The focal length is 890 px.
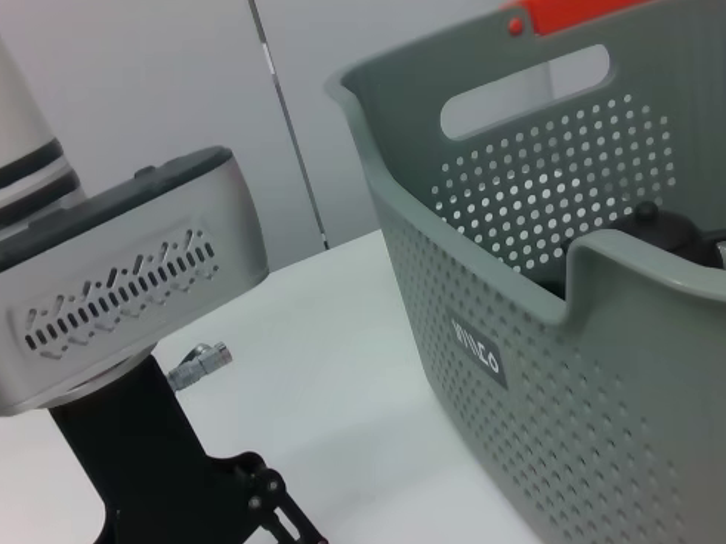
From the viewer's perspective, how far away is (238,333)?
0.68 meters

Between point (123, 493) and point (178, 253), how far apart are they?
0.325ft

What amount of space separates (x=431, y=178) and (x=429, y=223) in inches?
6.60

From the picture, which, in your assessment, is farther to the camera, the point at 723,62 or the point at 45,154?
the point at 723,62

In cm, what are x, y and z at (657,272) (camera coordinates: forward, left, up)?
(21.6, -7.1, 0.0)

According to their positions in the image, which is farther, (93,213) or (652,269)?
(93,213)

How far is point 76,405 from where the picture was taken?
0.32 meters

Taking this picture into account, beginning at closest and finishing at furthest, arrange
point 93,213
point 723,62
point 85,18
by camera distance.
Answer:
point 93,213
point 723,62
point 85,18

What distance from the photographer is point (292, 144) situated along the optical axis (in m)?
0.82

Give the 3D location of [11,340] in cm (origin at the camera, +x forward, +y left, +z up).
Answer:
(28.5, 11.1, -2.2)

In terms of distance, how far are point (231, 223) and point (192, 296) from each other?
0.093ft

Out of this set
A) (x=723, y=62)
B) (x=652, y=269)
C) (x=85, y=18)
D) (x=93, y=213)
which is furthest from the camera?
(x=85, y=18)

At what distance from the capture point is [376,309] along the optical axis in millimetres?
651

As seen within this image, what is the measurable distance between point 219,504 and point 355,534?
0.381 ft

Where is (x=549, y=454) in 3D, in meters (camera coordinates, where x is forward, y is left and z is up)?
(0.346, -0.072, -0.071)

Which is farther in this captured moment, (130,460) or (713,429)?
(130,460)

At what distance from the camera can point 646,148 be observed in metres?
0.58

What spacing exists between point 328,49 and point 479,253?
506 mm

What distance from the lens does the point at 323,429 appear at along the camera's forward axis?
537 millimetres

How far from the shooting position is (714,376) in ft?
0.73

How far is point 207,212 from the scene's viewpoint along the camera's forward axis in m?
0.30

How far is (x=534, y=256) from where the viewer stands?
0.58 metres

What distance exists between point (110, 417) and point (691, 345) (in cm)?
20.2
